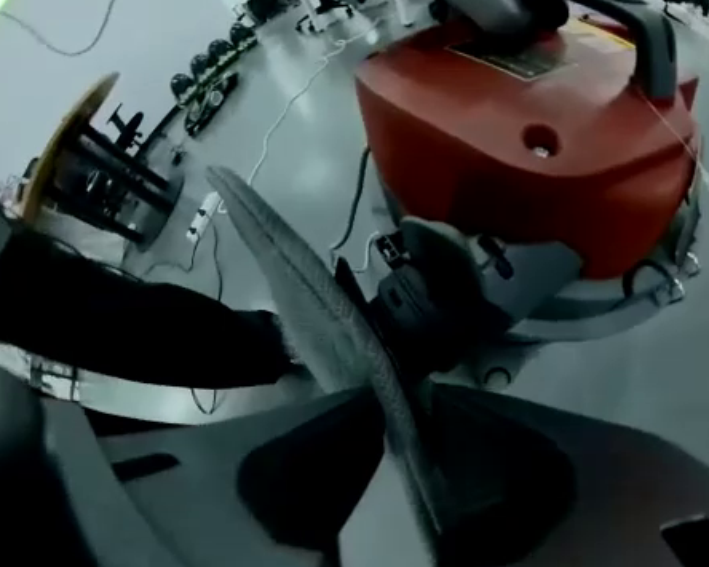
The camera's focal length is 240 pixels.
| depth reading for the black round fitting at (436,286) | 9.6cm |
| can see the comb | N |
